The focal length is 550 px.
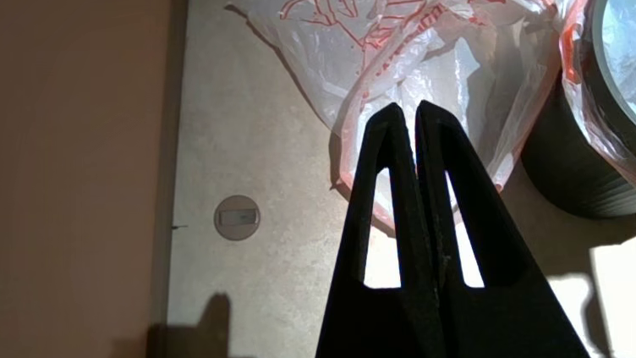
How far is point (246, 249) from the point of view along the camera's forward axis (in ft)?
2.470

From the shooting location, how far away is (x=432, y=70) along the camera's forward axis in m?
0.797

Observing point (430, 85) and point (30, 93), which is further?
point (430, 85)

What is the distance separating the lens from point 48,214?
44.7cm

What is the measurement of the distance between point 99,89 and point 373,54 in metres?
0.372

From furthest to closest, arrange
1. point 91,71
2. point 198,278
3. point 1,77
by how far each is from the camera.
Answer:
1. point 198,278
2. point 91,71
3. point 1,77

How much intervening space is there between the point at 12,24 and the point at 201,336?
1.480 feet

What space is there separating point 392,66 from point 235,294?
36.5 cm

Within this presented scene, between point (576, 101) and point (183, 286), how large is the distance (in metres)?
0.518

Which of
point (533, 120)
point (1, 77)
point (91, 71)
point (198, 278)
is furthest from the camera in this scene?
point (198, 278)

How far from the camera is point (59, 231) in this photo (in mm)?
464

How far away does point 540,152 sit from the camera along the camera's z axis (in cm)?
69.0

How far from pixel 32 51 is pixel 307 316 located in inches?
17.83

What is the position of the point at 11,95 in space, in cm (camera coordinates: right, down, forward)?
(-20.6, -5.8, 39.2)

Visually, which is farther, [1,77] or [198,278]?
[198,278]

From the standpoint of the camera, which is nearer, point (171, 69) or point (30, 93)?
point (30, 93)

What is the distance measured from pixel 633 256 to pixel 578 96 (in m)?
0.340

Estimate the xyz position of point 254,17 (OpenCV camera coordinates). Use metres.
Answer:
(-0.094, -0.240, 0.825)

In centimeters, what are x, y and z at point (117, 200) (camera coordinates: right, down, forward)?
(-20.1, 2.0, 58.3)

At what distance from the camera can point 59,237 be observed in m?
0.464

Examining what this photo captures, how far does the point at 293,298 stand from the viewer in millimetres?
734

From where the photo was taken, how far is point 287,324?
726 mm

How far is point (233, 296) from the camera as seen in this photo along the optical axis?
2.417ft
